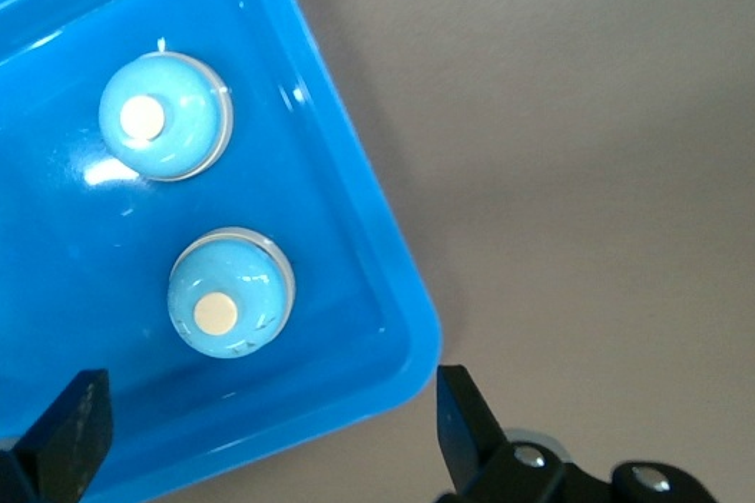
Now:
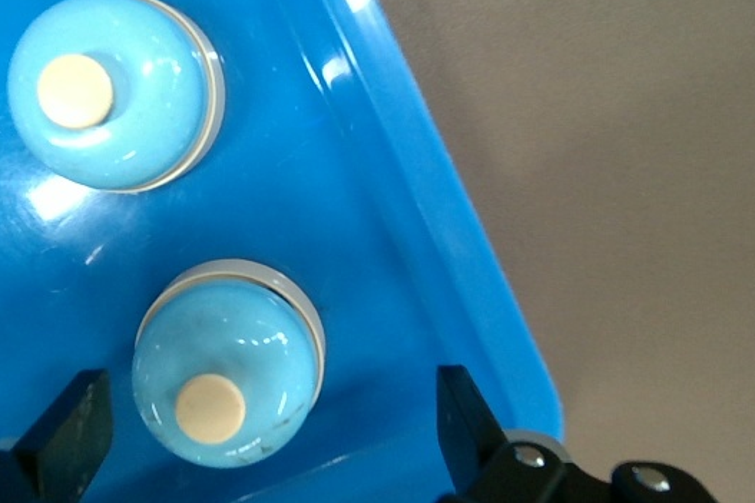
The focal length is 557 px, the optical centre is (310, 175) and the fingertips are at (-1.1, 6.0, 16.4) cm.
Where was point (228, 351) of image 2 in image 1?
[229, 281]
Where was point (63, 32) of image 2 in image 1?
[135, 81]
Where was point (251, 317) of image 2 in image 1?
[245, 263]
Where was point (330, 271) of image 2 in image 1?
[299, 237]
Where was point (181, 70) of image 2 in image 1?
[205, 103]
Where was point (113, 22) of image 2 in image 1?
[164, 74]
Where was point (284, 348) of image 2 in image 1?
[266, 283]
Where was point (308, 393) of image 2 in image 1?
[279, 312]
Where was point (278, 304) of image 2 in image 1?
[264, 257]
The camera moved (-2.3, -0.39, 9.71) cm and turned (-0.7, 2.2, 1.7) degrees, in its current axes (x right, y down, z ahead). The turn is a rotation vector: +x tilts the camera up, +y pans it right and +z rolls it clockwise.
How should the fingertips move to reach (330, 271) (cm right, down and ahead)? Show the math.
Match in image 1: (299, 237)
Lens distortion: small
With the camera's turn undone = (299, 237) rotated by (0.7, -2.2, -1.7) degrees = (279, 231)
Shift in x = 279 - 330 = -51 px
Pixels from centre = 279 - 310 = -31 px
Depth = (focal length * move right - pixels from centre * move ahead) / shift = (557 * (-2.3) - (-31) * 9.71) / (-51) = (-1281.1 - (-301.01)) / (-51) = -980.09 / (-51) = 19.2 cm
Right of the camera = (x - centre x) * depth / focal length = (330 - 310) * 19.2 / 557 = 0.7 cm
Down from the camera = (y - centre y) * depth / focal length = (271 - 175) * 19.2 / 557 = 3.3 cm
Offset = (right, down, depth) - fingertips = (0.7, 3.3, 19.2) - (-1.1, 6.0, 16.4) = (1.8, -2.7, 2.8) cm
Between the fingers? no
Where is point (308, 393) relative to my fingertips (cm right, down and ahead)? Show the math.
Match in image 1: (279, 312)
Lens distortion: small
With the camera's turn undone = (279, 312) rotated by (0.7, -2.2, -1.7) degrees = (262, 306)
Shift in y = 306 - 393 = -87 px
Pixels from centre = 306 - 175 = 131 px
Depth = (focal length * move down - pixels from centre * move ahead) / shift = (557 * (-0.39) - 131 * 9.71) / (-87) = (-217.23 - 1272.01) / (-87) = -1489.24 / (-87) = 17.1 cm
Right of the camera = (x - centre x) * depth / focal length = (308 - 310) * 17.1 / 557 = -0.1 cm
Down from the camera = (y - centre y) * depth / focal length = (393 - 175) * 17.1 / 557 = 6.7 cm
Offset = (right, down, depth) - fingertips = (-0.1, 6.7, 17.1) - (-1.1, 6.0, 16.4) = (1.0, 0.7, 0.7) cm
Between the fingers? maybe
